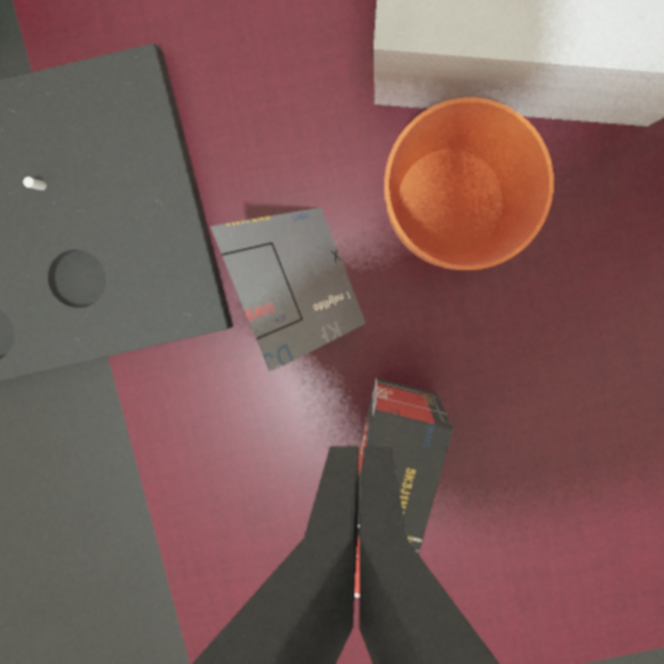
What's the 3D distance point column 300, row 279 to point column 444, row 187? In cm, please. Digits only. 8
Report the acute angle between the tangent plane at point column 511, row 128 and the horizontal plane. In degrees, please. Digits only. 89
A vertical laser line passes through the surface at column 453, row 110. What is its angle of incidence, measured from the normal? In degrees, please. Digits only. 88
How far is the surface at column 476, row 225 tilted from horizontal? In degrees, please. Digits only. 0
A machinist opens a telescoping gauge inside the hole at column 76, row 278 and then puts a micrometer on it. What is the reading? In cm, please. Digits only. 3
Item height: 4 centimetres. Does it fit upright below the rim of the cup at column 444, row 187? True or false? true
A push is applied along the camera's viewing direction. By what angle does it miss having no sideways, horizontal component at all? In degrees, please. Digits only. 9
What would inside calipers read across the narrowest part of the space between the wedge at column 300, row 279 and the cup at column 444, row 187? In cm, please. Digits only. 3
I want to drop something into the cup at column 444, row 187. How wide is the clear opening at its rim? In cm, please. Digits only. 6
